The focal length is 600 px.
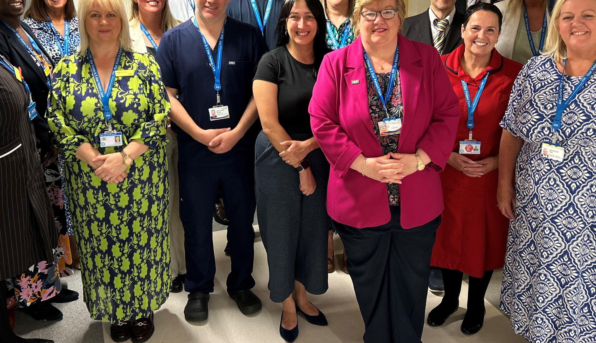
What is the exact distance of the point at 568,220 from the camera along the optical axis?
2.60 m

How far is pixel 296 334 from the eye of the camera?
3.24 meters

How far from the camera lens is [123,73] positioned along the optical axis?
2.88m

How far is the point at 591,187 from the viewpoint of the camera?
2520mm

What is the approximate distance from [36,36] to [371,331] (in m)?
2.46

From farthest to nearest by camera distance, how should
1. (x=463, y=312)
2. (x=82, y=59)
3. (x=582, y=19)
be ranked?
(x=463, y=312)
(x=82, y=59)
(x=582, y=19)

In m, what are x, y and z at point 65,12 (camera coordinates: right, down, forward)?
(-1.44, -0.98, 3.79)

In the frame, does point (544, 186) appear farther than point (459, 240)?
No

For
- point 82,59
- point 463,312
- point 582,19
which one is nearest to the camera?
point 582,19

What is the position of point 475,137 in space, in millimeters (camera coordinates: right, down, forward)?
(890, -169, 2971)

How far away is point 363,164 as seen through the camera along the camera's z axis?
2551 millimetres

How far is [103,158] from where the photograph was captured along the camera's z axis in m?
2.85

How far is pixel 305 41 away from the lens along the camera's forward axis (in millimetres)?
2865

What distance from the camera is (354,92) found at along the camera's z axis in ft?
8.36

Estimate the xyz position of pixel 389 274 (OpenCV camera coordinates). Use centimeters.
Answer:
(43, 48, 281)

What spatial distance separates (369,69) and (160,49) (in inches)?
47.4

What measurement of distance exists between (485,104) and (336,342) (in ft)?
4.77

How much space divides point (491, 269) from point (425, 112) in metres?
1.09

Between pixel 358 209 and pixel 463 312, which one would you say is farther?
pixel 463 312

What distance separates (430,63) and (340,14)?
3.72 feet

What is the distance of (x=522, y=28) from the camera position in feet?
11.5

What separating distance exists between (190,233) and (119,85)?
3.10ft

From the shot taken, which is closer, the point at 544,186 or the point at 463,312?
the point at 544,186
